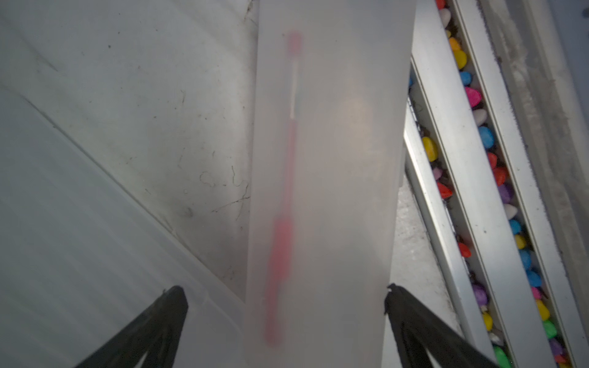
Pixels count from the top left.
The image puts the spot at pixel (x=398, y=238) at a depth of twelve centimetres.
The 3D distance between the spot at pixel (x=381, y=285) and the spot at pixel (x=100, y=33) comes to twenty-one centimetres.
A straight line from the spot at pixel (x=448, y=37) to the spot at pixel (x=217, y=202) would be sixteen centimetres long.
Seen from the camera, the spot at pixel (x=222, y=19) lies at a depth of twelve centimetres.
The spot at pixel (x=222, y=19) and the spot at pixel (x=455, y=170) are sixteen centimetres apart.
